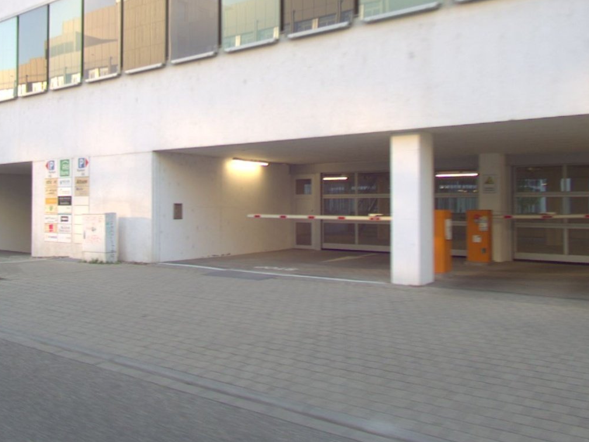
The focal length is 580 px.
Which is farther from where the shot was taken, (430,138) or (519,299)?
(430,138)

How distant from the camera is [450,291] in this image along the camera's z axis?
869 centimetres

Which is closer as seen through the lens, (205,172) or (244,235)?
(205,172)

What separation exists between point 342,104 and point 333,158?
16.4 ft

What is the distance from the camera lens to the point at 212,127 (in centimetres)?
1099

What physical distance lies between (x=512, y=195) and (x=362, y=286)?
618 centimetres

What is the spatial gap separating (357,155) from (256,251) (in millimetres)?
3542

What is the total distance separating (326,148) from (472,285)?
13.9 ft

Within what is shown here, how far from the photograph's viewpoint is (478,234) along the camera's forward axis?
1276 centimetres

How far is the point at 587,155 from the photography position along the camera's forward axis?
42.6ft

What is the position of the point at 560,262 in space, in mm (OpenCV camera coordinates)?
(5374, 808, 13292)

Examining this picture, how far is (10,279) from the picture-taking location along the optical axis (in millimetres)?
9171

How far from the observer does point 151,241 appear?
39.0 feet

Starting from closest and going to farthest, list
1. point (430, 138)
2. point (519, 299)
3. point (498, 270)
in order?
point (519, 299) < point (430, 138) < point (498, 270)

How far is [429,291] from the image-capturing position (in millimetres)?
8712

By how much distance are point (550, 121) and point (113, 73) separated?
8.38 metres

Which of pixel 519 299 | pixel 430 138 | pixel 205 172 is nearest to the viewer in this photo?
pixel 519 299

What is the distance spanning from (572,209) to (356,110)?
6.21 metres

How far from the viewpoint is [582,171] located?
13155 mm

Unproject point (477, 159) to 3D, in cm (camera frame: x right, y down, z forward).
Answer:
(403, -138, 1407)

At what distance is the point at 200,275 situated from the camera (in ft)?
33.4

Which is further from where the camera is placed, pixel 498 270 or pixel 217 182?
pixel 217 182

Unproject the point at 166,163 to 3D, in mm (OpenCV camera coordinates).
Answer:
(-2739, -1191, 12180)
